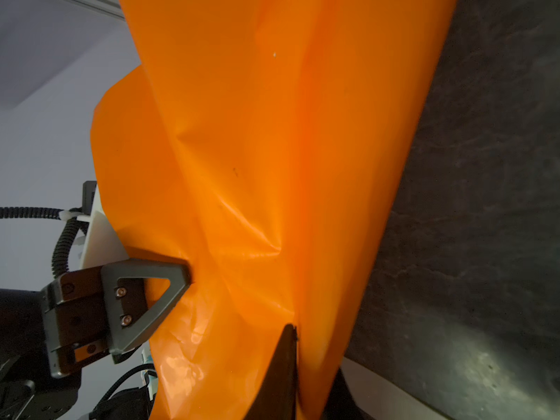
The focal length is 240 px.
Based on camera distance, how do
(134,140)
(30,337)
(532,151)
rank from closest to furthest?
(532,151) → (134,140) → (30,337)

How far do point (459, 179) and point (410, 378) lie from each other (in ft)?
0.303

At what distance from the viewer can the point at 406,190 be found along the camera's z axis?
106mm

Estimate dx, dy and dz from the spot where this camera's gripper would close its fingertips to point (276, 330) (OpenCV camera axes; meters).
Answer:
(-0.010, 0.021, 0.050)

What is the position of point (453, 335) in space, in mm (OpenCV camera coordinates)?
(74, 50, 95)

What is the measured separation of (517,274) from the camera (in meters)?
0.076

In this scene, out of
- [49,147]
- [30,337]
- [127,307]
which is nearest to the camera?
[127,307]

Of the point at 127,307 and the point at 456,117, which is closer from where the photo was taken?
the point at 456,117

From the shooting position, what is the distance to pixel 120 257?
227 millimetres

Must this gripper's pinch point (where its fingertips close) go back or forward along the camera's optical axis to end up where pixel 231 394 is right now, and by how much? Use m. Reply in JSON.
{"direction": "forward", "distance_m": 0.079}

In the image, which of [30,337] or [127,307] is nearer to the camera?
[127,307]

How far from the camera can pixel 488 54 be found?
0.252 feet

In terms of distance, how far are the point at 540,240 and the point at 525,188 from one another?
0.017 metres

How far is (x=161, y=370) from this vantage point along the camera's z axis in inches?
8.04

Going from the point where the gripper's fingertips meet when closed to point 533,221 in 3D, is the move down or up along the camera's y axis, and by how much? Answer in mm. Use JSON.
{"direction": "up", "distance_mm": 44}

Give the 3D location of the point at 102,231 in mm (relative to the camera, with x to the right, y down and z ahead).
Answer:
(-153, 17, 222)

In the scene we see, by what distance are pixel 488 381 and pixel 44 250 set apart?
807mm

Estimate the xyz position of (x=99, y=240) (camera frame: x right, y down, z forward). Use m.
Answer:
(-0.155, 0.025, 0.222)

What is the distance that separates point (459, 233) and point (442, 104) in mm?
51

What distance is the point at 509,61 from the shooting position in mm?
73

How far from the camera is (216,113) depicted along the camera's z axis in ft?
0.314

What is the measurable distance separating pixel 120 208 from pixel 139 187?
1.13 inches

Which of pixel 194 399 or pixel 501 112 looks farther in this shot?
pixel 194 399

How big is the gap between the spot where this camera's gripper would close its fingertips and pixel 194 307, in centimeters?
11.2

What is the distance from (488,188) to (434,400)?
0.092 metres

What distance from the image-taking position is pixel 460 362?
9.4cm

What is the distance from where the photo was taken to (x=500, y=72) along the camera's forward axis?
75mm
